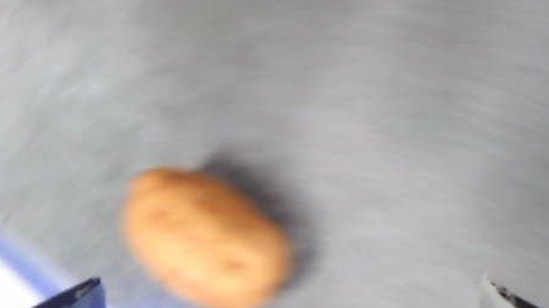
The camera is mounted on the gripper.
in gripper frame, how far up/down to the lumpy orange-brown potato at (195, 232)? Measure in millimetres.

48 mm down

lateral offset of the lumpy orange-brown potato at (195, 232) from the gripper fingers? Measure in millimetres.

54 mm to the left

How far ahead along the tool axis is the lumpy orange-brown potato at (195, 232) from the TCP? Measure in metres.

0.132 m

